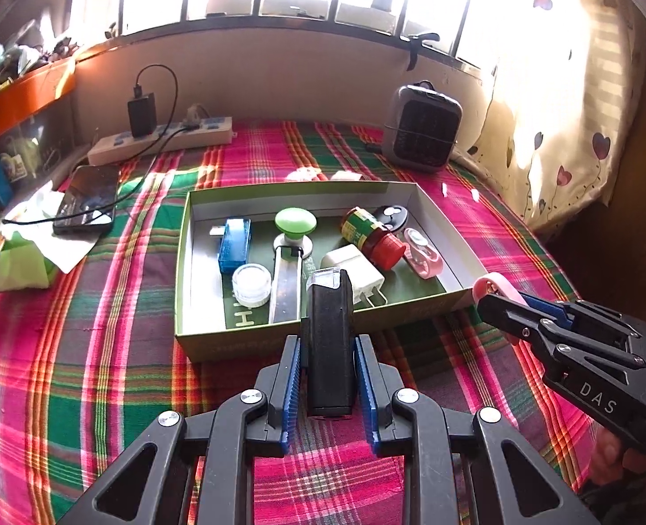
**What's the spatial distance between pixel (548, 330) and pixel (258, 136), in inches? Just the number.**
18.1

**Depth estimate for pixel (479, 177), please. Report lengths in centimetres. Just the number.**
47.5

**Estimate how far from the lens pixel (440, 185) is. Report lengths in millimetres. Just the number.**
398

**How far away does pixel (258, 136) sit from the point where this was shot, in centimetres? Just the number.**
41.9

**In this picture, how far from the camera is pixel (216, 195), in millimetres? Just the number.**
234

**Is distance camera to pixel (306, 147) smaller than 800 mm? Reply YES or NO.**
YES

